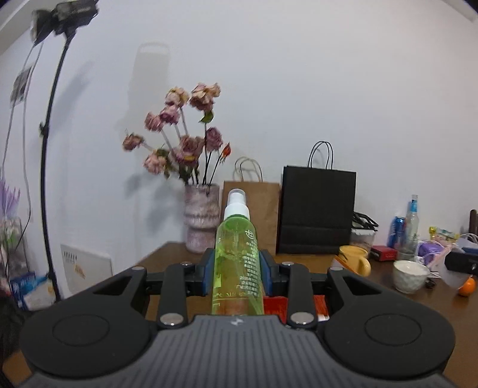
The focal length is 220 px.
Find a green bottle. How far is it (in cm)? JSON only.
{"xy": [238, 284], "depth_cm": 11.8}
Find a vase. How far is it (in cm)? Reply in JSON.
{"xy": [201, 200], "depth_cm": 73.9}
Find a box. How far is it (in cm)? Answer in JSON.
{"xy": [379, 252], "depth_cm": 71.2}
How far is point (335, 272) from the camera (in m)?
0.095
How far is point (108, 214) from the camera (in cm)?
93.3
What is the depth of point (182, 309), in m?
0.065
